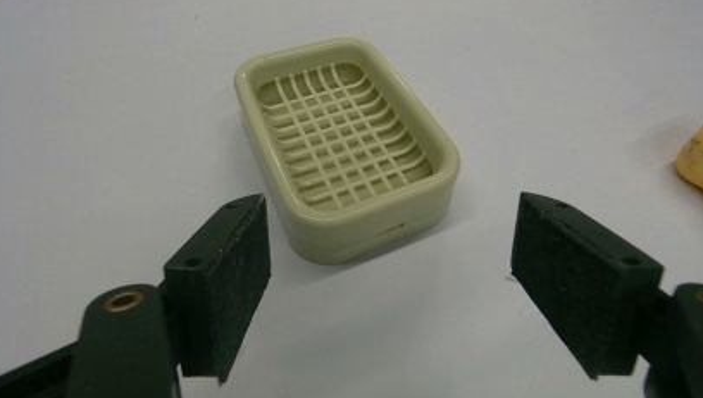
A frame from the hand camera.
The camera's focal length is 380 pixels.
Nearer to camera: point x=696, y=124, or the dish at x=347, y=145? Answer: dish at x=347, y=145
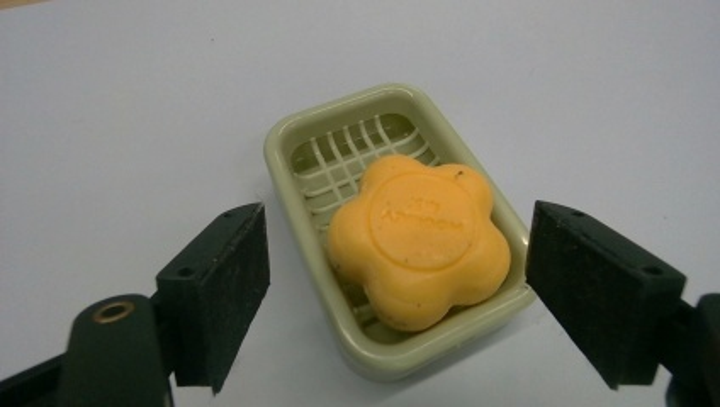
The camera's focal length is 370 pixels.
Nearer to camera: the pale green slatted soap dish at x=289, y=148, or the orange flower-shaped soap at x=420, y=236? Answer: orange flower-shaped soap
